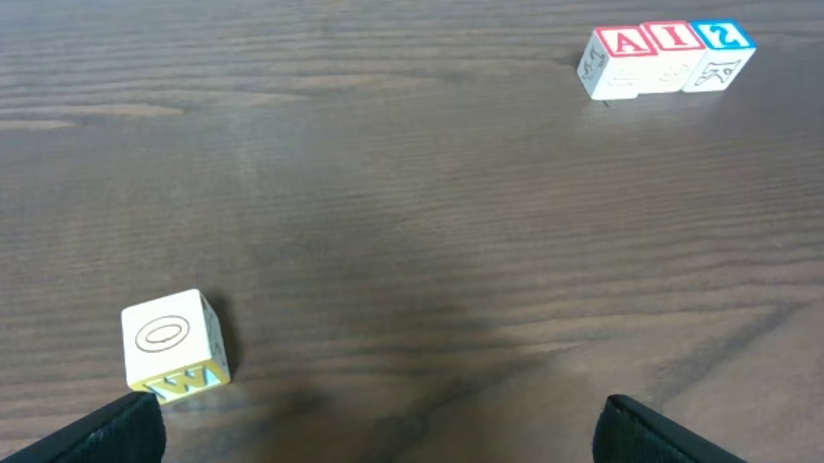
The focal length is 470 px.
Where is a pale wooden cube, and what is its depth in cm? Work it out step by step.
Location: (615, 70)
Edge pixels: (617, 26), (617, 99)
Apparent size = 99 - 26 = 73 px
Real size ~ 4.1 cm
Depth = focal length * real size / apparent size = 470 * 4.1 / 73 = 26.4 cm
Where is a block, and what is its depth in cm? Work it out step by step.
Location: (173, 340)
Edge pixels: (158, 300), (185, 396)
Apparent size = sqrt((185 - 158)**2 + (396 - 300)**2) = 100 px
Real size ~ 3.9 cm
Depth = focal length * real size / apparent size = 470 * 3.9 / 100 = 18.3 cm
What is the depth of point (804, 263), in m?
0.227
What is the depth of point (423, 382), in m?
0.193
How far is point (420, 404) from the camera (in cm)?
18.8
